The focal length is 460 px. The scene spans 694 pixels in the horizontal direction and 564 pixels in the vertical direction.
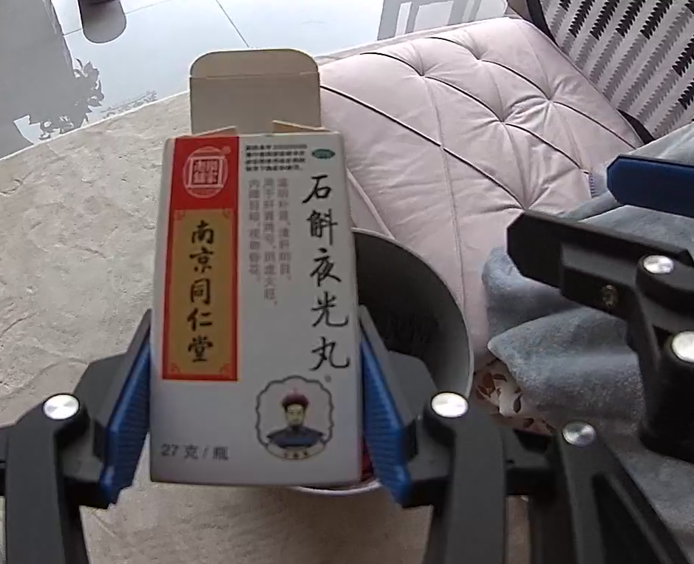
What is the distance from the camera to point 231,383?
0.318ft

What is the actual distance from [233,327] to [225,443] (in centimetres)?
2.7

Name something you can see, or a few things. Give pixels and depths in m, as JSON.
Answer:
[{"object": "white medicine box", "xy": [254, 299], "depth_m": 0.102}, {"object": "grey round trash bin", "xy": [417, 312], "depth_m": 0.416}]

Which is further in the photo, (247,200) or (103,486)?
(247,200)

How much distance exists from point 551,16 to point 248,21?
70.2 centimetres

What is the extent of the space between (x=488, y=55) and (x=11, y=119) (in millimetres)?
1006

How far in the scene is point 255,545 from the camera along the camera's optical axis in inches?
20.45

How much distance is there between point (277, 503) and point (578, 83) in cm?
94.3

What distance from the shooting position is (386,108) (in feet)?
2.25

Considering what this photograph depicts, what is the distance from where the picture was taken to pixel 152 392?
0.308 feet

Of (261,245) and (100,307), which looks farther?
(100,307)

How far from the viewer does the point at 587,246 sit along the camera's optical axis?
0.313 ft

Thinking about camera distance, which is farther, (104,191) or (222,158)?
(104,191)

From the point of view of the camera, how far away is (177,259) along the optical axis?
0.10 m

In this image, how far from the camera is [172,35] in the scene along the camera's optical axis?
33.57 inches

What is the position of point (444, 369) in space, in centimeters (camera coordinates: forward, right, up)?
(39.1, 8.7, -7.8)

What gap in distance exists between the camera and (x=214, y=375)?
9.7 centimetres

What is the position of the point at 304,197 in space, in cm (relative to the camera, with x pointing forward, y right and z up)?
(10.8, -1.0, 2.0)
